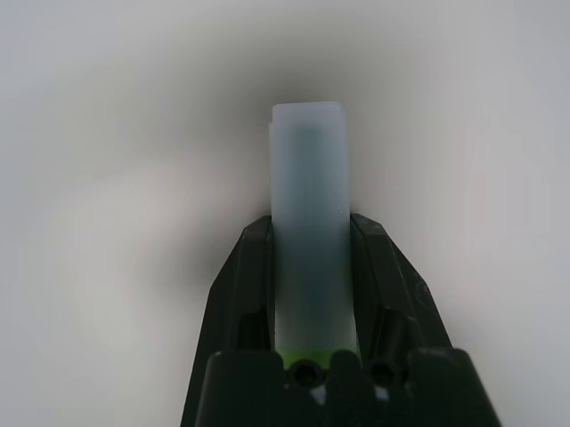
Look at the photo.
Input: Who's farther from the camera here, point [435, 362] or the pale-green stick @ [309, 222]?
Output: The pale-green stick @ [309, 222].
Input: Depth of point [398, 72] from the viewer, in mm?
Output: 117 mm.
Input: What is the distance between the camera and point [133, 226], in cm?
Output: 12.2 cm.
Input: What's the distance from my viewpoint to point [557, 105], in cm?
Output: 11.3 cm.
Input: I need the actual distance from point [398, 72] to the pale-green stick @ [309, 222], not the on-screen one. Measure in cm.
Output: 5.9 cm.
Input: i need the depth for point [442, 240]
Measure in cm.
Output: 11.5 cm.
